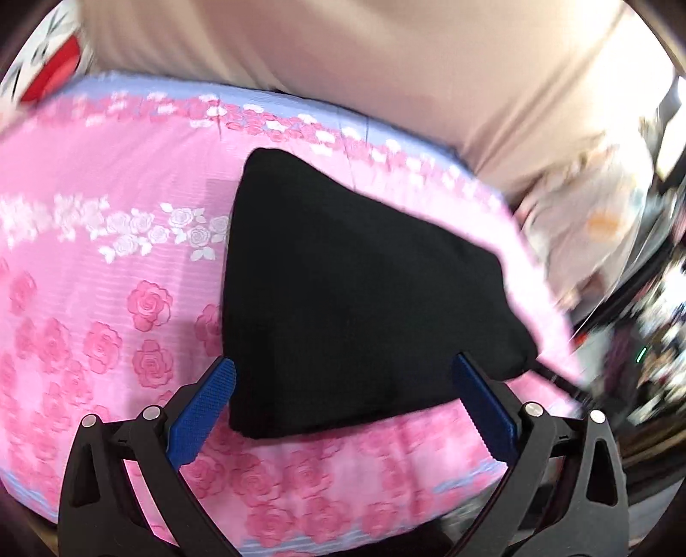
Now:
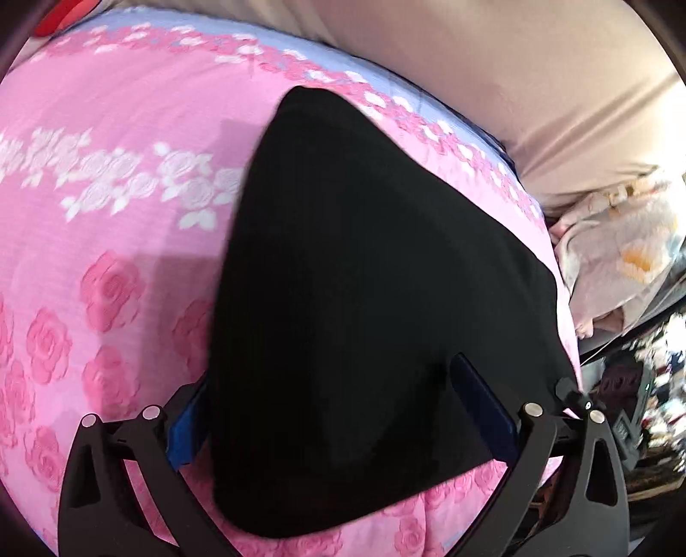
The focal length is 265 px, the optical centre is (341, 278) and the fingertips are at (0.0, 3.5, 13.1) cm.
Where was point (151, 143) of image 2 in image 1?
[158, 204]
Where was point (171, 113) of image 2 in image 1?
[167, 179]
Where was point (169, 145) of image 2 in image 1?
[172, 204]
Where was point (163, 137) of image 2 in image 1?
[166, 198]
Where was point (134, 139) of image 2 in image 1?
[145, 202]
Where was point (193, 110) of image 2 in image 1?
[183, 174]
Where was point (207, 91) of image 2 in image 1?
[190, 156]
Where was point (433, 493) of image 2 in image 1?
[408, 435]
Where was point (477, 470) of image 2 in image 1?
[450, 414]
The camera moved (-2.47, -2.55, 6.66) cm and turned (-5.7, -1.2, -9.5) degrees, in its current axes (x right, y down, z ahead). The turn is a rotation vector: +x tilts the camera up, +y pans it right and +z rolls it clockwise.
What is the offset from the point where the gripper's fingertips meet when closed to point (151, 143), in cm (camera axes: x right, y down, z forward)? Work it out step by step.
Match in image 1: (158, 204)
Lens distortion: too large to triangulate
Estimated depth ≈ 12.9 cm
Right of the camera ≈ -13.0 cm
Down from the camera ≈ -9.3 cm
Offset = (right, down, depth) - fingertips = (-13.0, -9.3, 12.9) - (0.0, 3.5, 13.1) = (-13.0, -12.8, -0.2) cm
Is that point where the fingertips would close? no
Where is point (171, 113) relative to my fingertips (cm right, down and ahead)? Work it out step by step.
Match in image 1: (167, 179)
Lens distortion: too large to triangulate
Estimated depth ≈ 14.6 cm
Right of the camera ≈ -13.4 cm
Down from the camera ≈ -13.1 cm
Offset = (right, down, depth) - fingertips = (-13.4, -13.1, 14.6) - (0.0, 3.5, 13.1) = (-13.4, -16.6, 1.5) cm
Is that point where the fingertips would close? no
